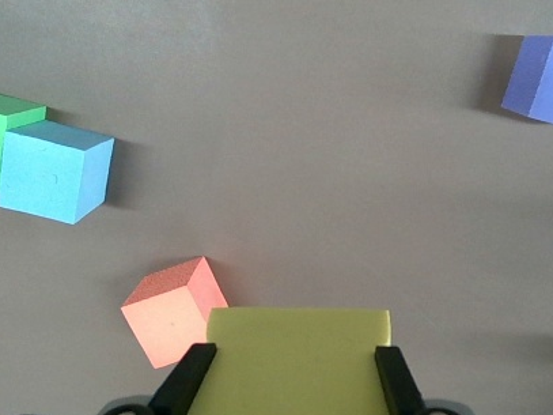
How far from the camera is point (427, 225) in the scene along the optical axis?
18.17 inches

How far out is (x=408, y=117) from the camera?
43.4cm

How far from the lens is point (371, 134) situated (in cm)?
44.1

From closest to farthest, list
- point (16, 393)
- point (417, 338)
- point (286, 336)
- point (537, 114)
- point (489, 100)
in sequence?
point (286, 336) < point (537, 114) < point (489, 100) < point (417, 338) < point (16, 393)

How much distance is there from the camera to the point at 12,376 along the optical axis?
54.0 centimetres

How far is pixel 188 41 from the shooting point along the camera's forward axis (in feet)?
1.410

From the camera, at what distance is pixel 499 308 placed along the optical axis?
1.579ft

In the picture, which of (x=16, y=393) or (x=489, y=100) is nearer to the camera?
(x=489, y=100)

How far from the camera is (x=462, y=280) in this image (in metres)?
0.475

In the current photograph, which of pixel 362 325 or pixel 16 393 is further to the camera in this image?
pixel 16 393

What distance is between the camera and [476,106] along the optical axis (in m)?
0.427

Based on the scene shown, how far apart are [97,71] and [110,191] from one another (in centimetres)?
10.2

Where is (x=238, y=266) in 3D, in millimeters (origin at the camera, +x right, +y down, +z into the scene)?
(-33, 53, 487)

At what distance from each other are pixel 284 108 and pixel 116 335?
10.59 inches

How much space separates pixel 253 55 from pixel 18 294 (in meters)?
0.310

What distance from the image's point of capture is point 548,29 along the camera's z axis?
404 millimetres

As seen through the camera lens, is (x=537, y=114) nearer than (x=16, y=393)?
Yes

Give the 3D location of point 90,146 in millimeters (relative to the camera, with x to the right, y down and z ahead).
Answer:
(-142, -47, 418)

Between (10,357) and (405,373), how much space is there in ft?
1.635

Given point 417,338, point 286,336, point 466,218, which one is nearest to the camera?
point 286,336

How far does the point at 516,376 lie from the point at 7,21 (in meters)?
0.555

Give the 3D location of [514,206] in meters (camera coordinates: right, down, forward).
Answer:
(0.212, -0.001, 0.450)

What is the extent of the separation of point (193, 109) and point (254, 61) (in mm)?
65
